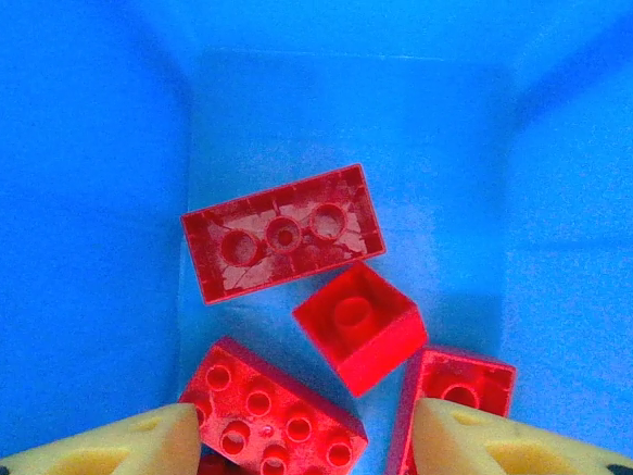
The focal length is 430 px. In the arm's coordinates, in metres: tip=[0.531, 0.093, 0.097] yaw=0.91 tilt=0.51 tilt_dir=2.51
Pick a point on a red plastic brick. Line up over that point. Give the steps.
Red plastic brick: at (263, 239)
Spot straight below the gripper: (308, 365)
Gap right in the image ≈ -0.015 m
Gap up in the image ≈ 0.047 m
Image right, in the arm's axes = (cos(yaw), sin(yaw)) = (cos(0.91), sin(0.91)) = (0.614, 0.790)
Image up, in the arm's axes = (-sin(yaw), cos(yaw)) = (-0.790, 0.614)
Move = gap right * image right + gap up * image up = -0.015 * (0.614, 0.790) + 0.047 * (-0.790, 0.614) = (-0.046, 0.017) m
New position = tip + move = (0.531, 0.093) + (-0.046, 0.017) = (0.485, 0.110) m
Length of the move = sqrt((-0.046)^2 + 0.017^2) = 0.049 m
Lined up before moving (within 0.02 m)? 0.049 >= 0.02, so no
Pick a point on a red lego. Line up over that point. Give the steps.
Red lego: at (285, 434)
Spot straight below the gripper: (308, 365)
Gap right in the image ≈ -0.009 m
Gap up in the image ≈ -0.018 m
Image right, in the arm's axes = (cos(yaw), sin(yaw)) = (cos(0.91), sin(0.91)) = (0.614, 0.790)
Image up, in the arm's axes = (-sin(yaw), cos(yaw)) = (-0.790, 0.614)
Move = gap right * image right + gap up * image up = -0.009 * (0.614, 0.790) + (-0.018) * (-0.790, 0.614) = (0.009, -0.018) m
New position = tip + move = (0.531, 0.093) + (0.009, -0.018) = (0.540, 0.075) m
Length of the move = sqrt(0.009^2 + (-0.018)^2) = 0.02012 m
Lined up before moving (within 0.02 m)? 0.02012 >= 0.02, so no
